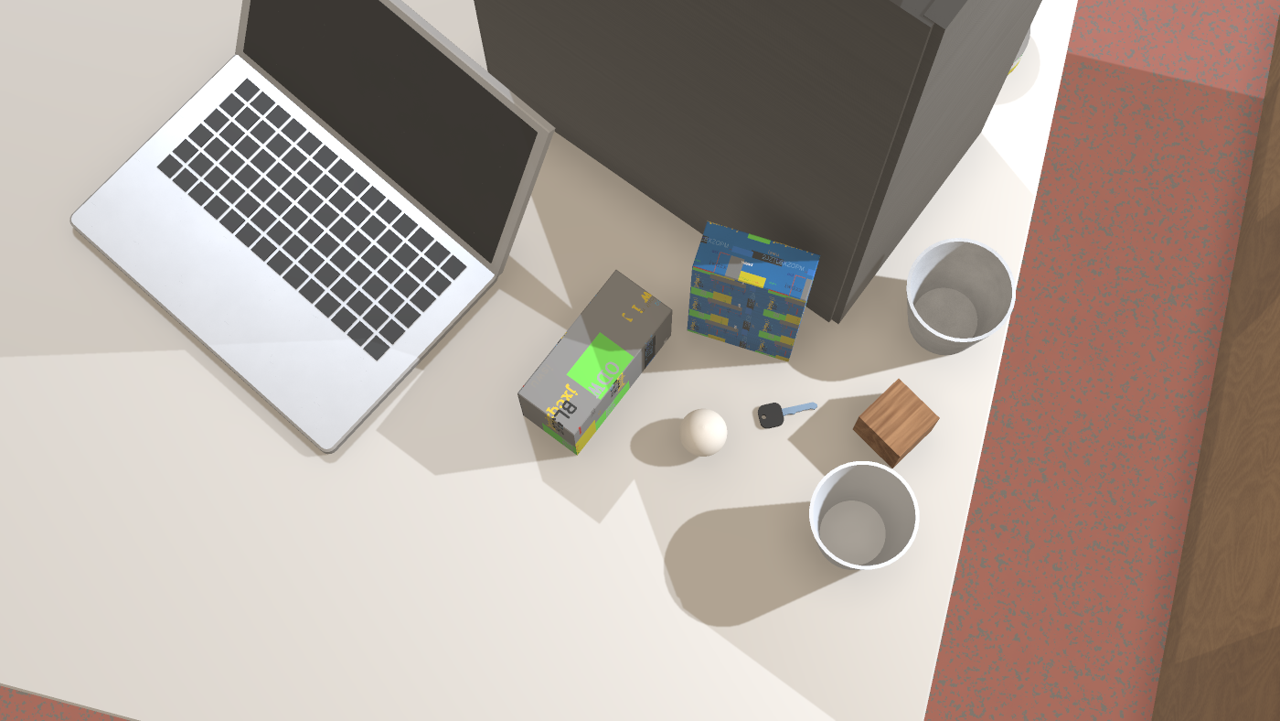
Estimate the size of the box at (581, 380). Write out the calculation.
Real size: about 14.0 cm
Opposite edges: (543, 429), (649, 294)
Size in the image = sqrt((649 - 543)^2 + (429 - 294)^2) = 172 px
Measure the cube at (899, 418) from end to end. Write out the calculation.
Real size: about 5.5 cm
Opposite edges: (871, 447), (919, 399)
Size in the image = sqrt((919 - 871)^2 + (447 - 399)^2) = 68 px
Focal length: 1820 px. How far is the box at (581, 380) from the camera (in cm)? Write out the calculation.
Distance from the camera = focal length * real size / size in the image = 1820 * 14.0 / 172 = 148.1 cm
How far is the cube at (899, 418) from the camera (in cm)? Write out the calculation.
Distance from the camera = focal length * real size / size in the image = 1820 * 5.5 / 68 = 147.2 cm
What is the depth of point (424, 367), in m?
1.539
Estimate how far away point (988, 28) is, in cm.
117.1
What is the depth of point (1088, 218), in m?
2.227
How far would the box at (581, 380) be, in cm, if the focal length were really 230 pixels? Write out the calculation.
Distance from the camera = focal length * real size / size in the image = 230 * 14.0 / 172 = 18.7 cm
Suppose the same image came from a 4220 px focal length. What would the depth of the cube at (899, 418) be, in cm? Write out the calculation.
Distance from the camera = focal length * real size / size in the image = 4220 * 5.5 / 68 = 341.3 cm
